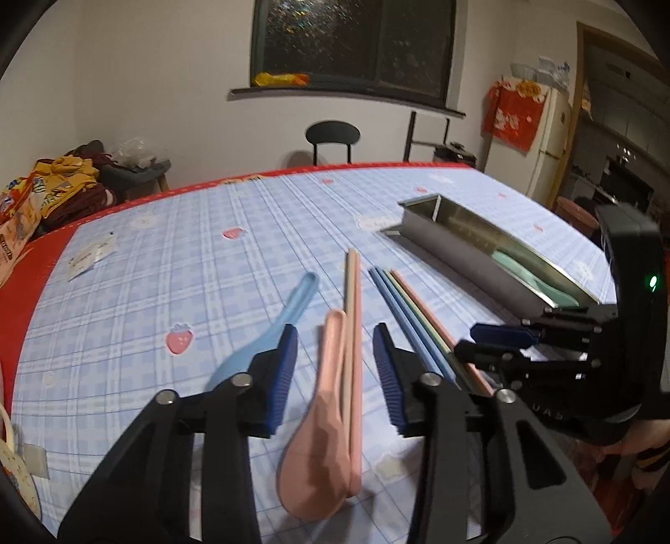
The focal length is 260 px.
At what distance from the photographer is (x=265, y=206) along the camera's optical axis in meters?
0.364

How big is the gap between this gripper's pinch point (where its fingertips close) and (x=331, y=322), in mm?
60

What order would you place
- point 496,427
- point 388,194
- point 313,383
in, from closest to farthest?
point 496,427 < point 313,383 < point 388,194

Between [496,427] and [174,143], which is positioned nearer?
[496,427]

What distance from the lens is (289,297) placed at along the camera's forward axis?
22.4cm

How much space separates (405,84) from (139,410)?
1.862m

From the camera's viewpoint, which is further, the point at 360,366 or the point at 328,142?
the point at 328,142

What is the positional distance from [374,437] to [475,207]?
45.2cm

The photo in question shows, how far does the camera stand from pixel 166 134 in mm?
827

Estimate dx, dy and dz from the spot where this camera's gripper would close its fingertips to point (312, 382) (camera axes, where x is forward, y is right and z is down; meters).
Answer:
(0.032, -0.015, 0.042)

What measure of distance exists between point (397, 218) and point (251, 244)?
207 mm

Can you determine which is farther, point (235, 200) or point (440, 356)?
point (235, 200)

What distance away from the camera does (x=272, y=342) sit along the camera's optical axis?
17.3cm

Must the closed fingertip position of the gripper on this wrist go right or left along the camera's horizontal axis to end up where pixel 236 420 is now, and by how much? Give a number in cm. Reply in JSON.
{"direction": "left", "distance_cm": 2.6}

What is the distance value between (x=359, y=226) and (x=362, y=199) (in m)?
0.092

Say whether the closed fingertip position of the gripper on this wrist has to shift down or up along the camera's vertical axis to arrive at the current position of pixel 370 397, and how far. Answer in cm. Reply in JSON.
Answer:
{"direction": "down", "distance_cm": 5.1}

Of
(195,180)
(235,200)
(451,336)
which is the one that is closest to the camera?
(451,336)

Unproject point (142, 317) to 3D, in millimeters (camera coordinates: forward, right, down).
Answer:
(183, -175, 45)

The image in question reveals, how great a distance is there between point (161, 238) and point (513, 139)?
6.821 feet

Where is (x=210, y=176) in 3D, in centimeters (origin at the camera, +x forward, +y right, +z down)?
(104.9, -57.8, -42.7)

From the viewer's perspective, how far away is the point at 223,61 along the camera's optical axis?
2.488 ft

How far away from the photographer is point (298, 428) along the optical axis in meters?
0.135

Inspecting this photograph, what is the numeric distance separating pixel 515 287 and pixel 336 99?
1.252 meters

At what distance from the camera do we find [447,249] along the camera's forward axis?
0.270 meters

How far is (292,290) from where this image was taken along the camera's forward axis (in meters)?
0.232

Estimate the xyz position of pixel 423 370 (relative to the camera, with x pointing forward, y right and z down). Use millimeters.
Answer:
(85, 32, 37)

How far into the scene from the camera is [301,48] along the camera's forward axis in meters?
0.939
